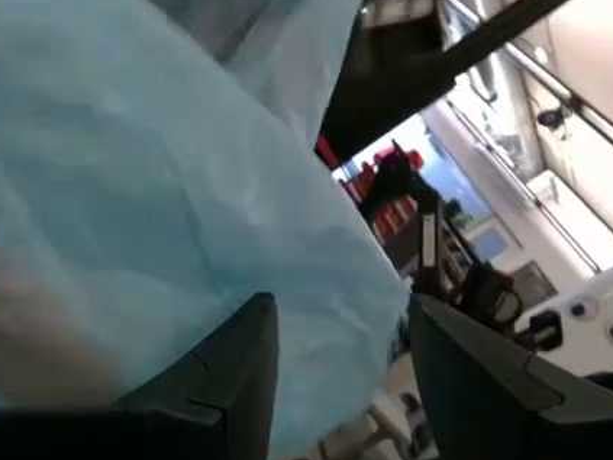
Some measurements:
pixel <376, 48> range from camera	11 in.
pixel <523, 360> observed depth	3 in.
camera depth of pixel <434, 343>	4 in.
distance from camera to pixel <192, 363>	3 in.
lens-to-pixel <247, 420> distance	3 in.
